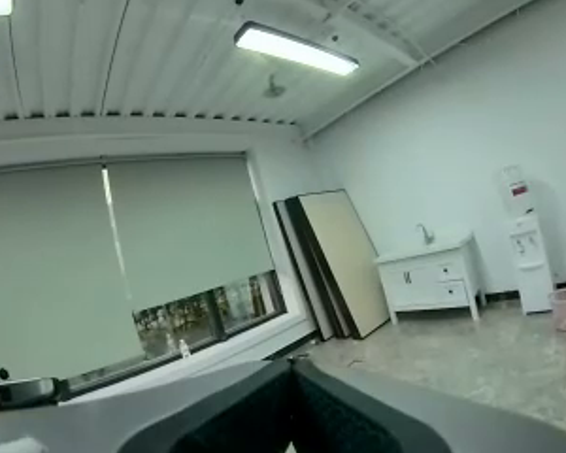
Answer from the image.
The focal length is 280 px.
How far from the surface at x=485, y=240 is the surface at x=534, y=87, in cm? No need to be exact.
162
So how far away from us is the surface at x=51, y=78 in this picture, in cm? No need to be exact.
177
Quick one: depth of the surface at x=465, y=121, in cm? No need to be exact.
258
If you stretched a string from the surface at x=183, y=248 straight to the surface at x=465, y=121, how long would it be, in cm? No need to be exact.
332
camera to the surface at x=183, y=248 longer than camera to the surface at x=268, y=153? Write 1 for yes and 0 for no.
0
How much is the distance from the surface at x=268, y=153 to the surface at x=406, y=306, in cm? No need to be exact.
262
How much distance separates the camera from the surface at x=406, y=306, in cm? No need to be exact.
297
In terms of distance to the camera, which is greater: the surface at x=485, y=240 or the surface at x=534, y=87?
surface at x=485, y=240
